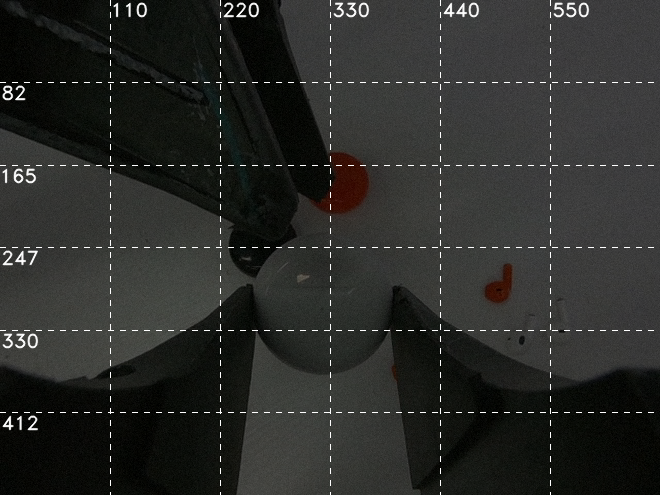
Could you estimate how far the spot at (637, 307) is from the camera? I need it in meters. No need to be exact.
0.29
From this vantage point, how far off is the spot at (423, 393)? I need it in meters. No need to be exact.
0.10
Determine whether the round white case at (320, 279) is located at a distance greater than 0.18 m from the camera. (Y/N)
N
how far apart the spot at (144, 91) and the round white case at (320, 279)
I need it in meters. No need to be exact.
0.07
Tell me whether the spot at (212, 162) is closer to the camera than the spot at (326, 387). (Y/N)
Y
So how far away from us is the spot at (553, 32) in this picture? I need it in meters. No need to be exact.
0.37
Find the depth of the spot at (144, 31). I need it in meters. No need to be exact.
0.09
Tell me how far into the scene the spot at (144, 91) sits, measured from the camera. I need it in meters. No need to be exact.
0.09
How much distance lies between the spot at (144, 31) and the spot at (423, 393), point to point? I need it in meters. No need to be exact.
0.10
